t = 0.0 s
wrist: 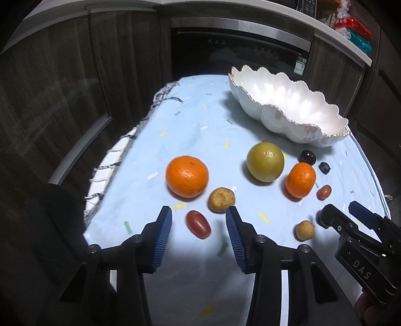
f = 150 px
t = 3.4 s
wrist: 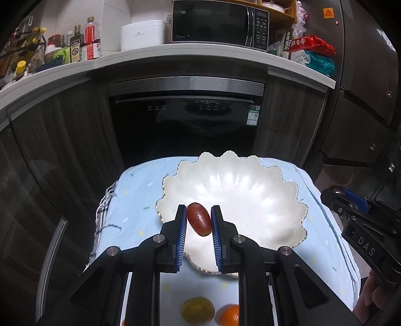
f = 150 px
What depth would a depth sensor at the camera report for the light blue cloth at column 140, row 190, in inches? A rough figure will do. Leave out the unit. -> 13
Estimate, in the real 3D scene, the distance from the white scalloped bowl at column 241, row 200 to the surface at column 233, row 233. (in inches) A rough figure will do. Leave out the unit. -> 10
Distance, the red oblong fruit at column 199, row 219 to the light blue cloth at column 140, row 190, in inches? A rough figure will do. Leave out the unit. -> 11
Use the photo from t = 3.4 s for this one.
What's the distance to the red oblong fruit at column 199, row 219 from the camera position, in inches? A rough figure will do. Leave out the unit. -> 4
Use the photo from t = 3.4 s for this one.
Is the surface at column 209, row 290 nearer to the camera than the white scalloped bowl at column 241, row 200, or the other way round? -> surface at column 209, row 290
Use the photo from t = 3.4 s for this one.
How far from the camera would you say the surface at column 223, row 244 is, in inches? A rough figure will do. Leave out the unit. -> 3
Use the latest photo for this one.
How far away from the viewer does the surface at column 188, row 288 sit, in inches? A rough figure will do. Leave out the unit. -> 7
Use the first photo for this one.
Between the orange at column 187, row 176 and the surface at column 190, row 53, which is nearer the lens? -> orange at column 187, row 176
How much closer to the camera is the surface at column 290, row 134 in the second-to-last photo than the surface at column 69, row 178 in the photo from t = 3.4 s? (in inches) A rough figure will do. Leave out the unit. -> 6
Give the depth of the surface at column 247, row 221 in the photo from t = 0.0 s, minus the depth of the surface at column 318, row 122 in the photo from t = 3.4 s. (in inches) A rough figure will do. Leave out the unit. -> -15
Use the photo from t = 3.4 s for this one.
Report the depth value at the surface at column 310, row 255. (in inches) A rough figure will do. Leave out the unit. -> 8
